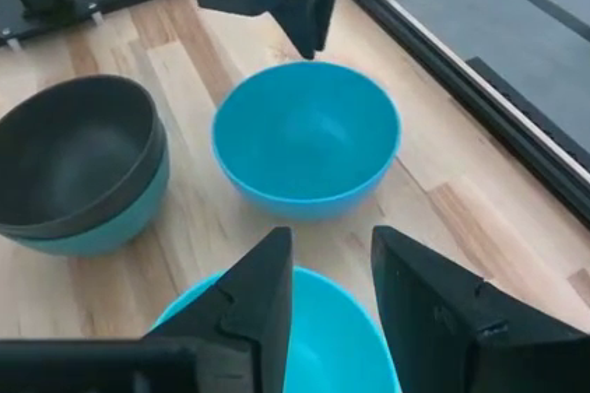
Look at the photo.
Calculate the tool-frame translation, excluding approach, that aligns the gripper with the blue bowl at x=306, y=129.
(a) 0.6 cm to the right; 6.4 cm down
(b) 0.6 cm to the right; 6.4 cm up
a

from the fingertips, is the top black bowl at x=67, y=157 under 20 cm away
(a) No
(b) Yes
a

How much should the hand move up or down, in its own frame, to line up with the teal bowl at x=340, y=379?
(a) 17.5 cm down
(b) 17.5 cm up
a

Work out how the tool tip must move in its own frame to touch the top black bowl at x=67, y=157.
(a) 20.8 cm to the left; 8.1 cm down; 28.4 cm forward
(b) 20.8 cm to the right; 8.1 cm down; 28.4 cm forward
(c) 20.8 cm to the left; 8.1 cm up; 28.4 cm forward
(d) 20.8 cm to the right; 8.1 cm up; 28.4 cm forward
a

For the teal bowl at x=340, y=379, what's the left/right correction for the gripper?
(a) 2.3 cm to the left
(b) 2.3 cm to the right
b

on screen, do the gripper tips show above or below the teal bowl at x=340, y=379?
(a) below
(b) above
b

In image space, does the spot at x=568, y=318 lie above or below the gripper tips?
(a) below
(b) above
a

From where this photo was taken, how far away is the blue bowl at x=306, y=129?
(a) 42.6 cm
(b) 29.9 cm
a

